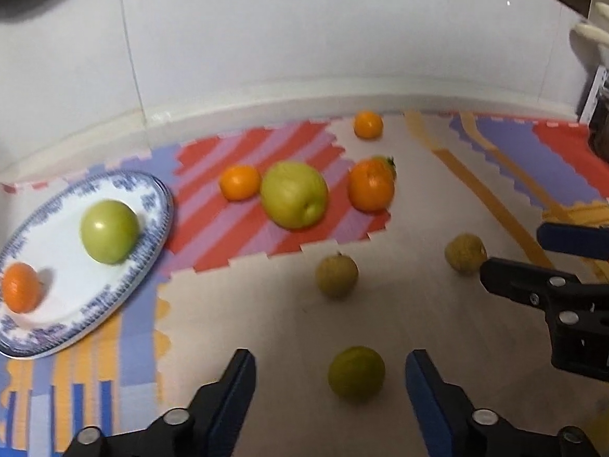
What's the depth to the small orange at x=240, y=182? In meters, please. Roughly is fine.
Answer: around 0.24 meters
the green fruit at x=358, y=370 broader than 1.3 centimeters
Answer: yes
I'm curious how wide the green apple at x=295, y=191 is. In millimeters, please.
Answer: around 47 millimeters
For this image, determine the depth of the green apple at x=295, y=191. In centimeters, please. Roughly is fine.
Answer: around 21 centimeters
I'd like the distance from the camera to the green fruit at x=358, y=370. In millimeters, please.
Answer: around 146 millimeters
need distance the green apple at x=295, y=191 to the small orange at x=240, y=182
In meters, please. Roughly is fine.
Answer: around 0.06 meters
